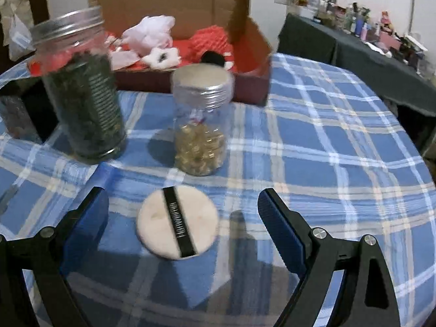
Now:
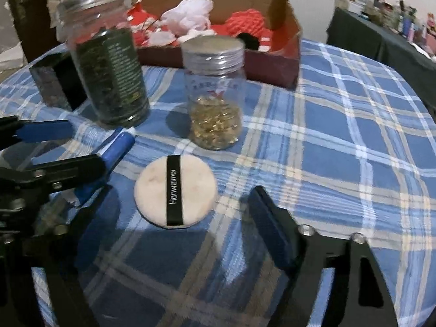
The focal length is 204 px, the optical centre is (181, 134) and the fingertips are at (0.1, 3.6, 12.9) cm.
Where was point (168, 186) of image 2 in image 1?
[172, 219]
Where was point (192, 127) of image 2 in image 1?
[179, 156]
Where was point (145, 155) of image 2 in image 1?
[136, 189]
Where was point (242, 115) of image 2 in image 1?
[226, 140]
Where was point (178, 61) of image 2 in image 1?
[151, 86]
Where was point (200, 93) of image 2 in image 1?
[184, 122]
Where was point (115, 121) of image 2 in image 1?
[96, 155]
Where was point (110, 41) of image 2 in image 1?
[90, 72]
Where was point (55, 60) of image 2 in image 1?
[21, 88]
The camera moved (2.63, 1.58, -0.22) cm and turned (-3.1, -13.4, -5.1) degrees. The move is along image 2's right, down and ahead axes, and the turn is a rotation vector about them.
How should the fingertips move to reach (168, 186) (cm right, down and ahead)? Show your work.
Same point in image 1: (172, 219)
Lens distortion: small
With the camera's turn undone = (172, 219) rotated by (3.1, 13.4, 5.1) degrees = (213, 208)
Shift in x = 213 - 168 = 45 px
Pixels from centre = 213 - 181 = 32 px
Depth = (focal length * move right - pixels from centre * move ahead) / shift = (204 * 2.63 - 32 * (-0.22)) / 45 = (536.52 - (-7.04)) / 45 = 543.56 / 45 = 12.1 cm
Right of the camera = (x - centre x) * depth / focal length = (168 - 181) * 12.1 / 204 = -0.8 cm
Down from the camera = (y - centre y) * depth / focal length = (186 - 134) * 12.1 / 204 = 3.1 cm
Offset = (right, down, depth) - fingertips = (-0.8, 3.1, 12.1) - (0.1, 3.6, 12.9) = (-0.9, -0.5, -0.8) cm
Between the fingers? yes
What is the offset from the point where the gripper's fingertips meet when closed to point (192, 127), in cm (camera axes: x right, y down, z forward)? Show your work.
Same point in image 1: (179, 156)
Lens distortion: small
With the camera's turn undone = (179, 156) rotated by (3.1, 13.4, 5.1) degrees = (226, 147)
Shift in x = 226 - 192 = 34 px
Pixels from centre = 226 - 181 = 45 px
Depth = (focal length * move right - pixels from centre * move ahead) / shift = (204 * 2.63 - 45 * (-0.22)) / 34 = (536.52 - (-9.9)) / 34 = 546.42 / 34 = 16.1 cm
Right of the camera = (x - centre x) * depth / focal length = (192 - 181) * 16.1 / 204 = 0.9 cm
Down from the camera = (y - centre y) * depth / focal length = (127 - 134) * 16.1 / 204 = -0.6 cm
Offset = (right, down, depth) - fingertips = (0.9, -0.6, 16.1) - (0.1, 3.6, 12.9) = (0.8, -4.2, 3.2) cm
Between the fingers? no
